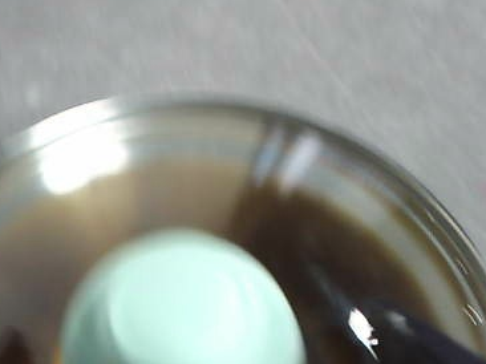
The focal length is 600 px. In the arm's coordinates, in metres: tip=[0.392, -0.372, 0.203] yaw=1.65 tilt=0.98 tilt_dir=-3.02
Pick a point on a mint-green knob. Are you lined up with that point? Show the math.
Mint-green knob: at (182, 343)
Spot straight below the gripper: (186, 322)
Gap right in the picture ≈ 0.001 m
Gap up in the picture ≈ -0.012 m
Picture right, in the arm's axes = (cos(yaw), sin(yaw)) = (cos(1.65), sin(1.65)) = (-0.079, 0.997)
Picture up, in the arm's axes = (-sin(yaw), cos(yaw)) = (-0.997, -0.079)
Move = gap right × picture right + gap up × picture up = 0.001 × (-0.079, 0.997) + (-0.012) × (-0.997, -0.079) = (0.012, 0.002) m
New position = tip + move = (0.392, -0.372) + (0.012, 0.002) = (0.404, -0.370) m
Length of the move = √(0.012² + 0.002²) = 0.012 m
Lined up (within 0.02 m)? 0.012 < 0.02, so yes
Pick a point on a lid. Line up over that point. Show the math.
Lid: at (144, 176)
Spot straight below the gripper: (186, 322)
Gap right in the picture ≈ -0.014 m
Gap up in the picture ≈ 0.059 m
Picture right, in the arm's axes = (cos(yaw), sin(yaw)) = (cos(1.65), sin(1.65)) = (-0.079, 0.997)
Picture up, in the arm's axes = (-sin(yaw), cos(yaw)) = (-0.997, -0.079)
Move = gap right × picture right + gap up × picture up = -0.014 × (-0.079, 0.997) + 0.059 × (-0.997, -0.079) = (-0.058, -0.019) m
New position = tip + move = (0.392, -0.372) + (-0.058, -0.019) = (0.334, -0.391) m
Length of the move = √((-0.058)² + (-0.019)²) = 0.061 m
Lined up already (within 0.02 m)? 0.061 ≥ 0.02, so no
